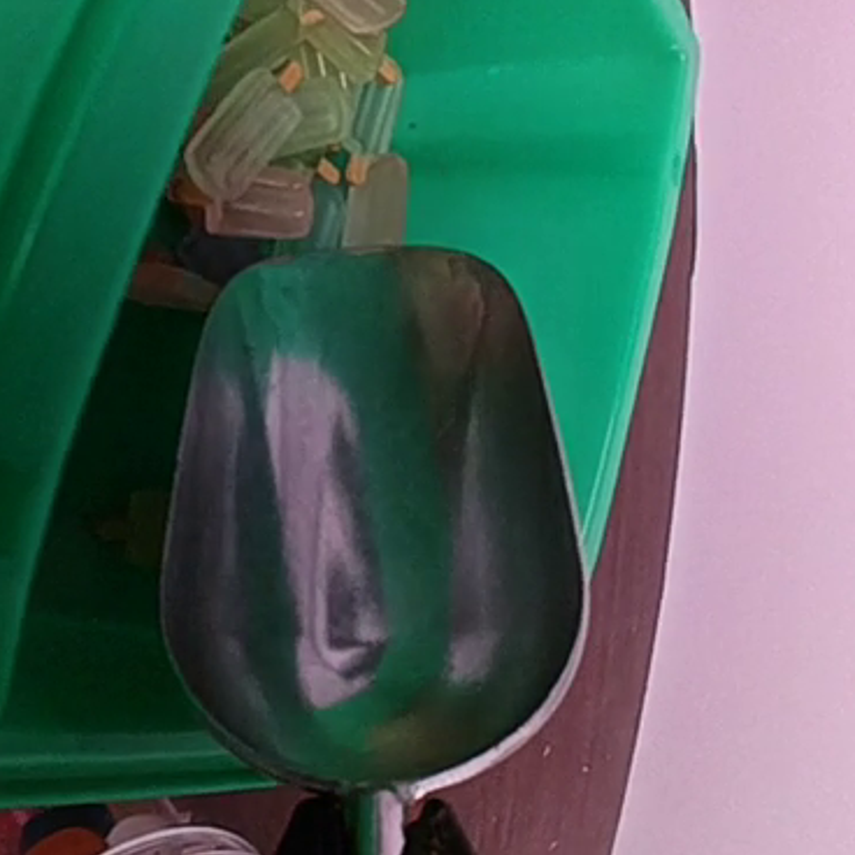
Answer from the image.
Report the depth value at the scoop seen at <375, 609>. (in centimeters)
9.6 cm

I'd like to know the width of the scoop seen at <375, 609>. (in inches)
2.1 in

